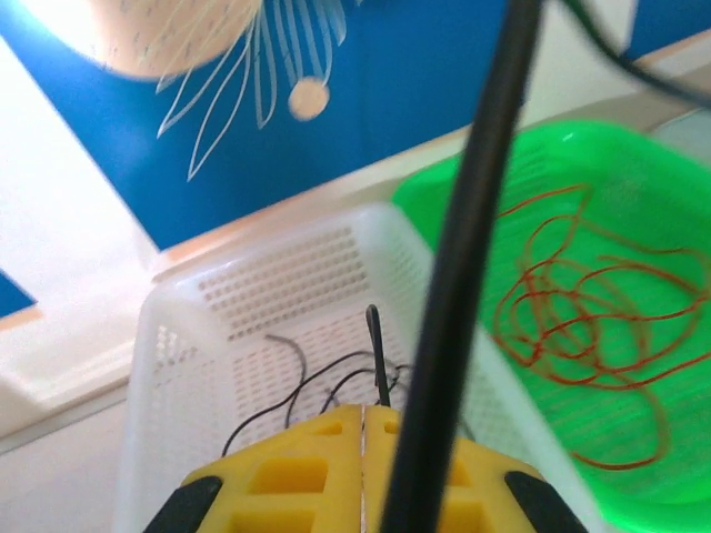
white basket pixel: [278, 278]
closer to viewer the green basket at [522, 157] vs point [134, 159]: Point [134, 159].
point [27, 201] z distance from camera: 36 cm.
